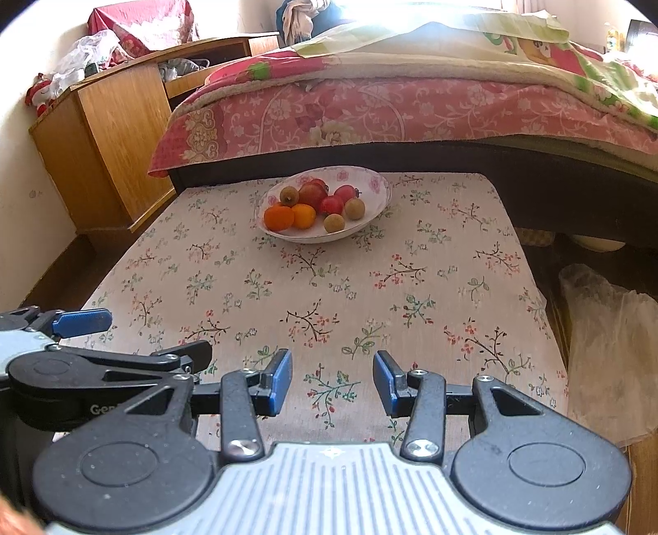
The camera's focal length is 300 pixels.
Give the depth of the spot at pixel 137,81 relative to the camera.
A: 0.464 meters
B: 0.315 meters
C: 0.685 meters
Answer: C
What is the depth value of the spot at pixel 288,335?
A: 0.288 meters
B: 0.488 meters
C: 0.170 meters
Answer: A
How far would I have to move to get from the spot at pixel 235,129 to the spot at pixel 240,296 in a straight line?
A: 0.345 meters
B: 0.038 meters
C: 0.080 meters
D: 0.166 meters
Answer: A
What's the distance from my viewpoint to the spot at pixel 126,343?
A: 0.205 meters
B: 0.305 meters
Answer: B
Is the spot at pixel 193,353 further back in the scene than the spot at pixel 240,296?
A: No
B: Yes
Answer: A
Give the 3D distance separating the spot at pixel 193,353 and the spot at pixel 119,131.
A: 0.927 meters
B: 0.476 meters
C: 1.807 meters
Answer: A
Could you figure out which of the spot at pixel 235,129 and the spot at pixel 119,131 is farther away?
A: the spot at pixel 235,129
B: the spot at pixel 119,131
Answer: B
